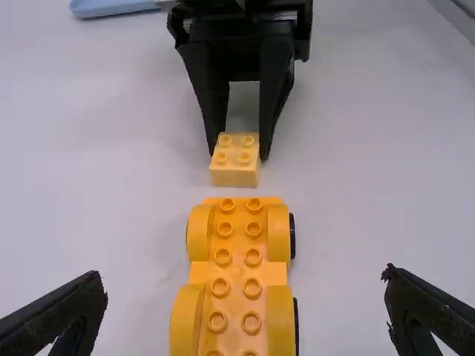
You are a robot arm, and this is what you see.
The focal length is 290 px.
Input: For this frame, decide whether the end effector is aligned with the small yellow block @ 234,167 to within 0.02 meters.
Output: yep
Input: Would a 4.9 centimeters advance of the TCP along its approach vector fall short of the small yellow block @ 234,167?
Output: yep
